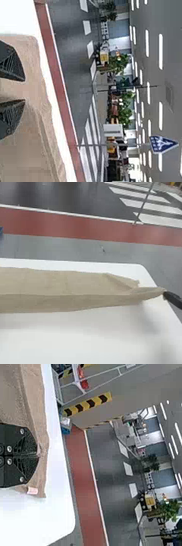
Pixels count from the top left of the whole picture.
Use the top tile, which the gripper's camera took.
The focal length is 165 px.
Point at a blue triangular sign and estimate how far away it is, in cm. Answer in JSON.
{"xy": [162, 145], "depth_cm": 307.6}
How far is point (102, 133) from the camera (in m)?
7.746
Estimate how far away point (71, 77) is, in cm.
379.7
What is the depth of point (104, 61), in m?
8.742
